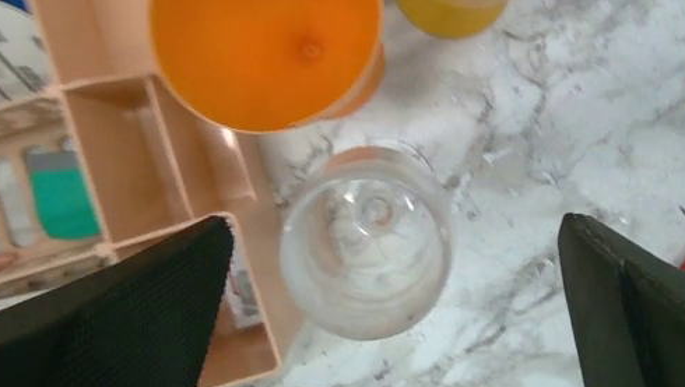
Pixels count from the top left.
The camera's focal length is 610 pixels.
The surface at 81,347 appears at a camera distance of 90 mm.
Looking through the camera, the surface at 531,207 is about 376 mm away.
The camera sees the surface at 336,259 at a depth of 209 mm.
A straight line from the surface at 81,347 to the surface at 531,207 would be 326 mm long.
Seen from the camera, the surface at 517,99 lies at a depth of 368 mm.
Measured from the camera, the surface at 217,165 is 381 mm away.
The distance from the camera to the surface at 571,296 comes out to 137 mm.
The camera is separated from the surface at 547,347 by 386 mm.
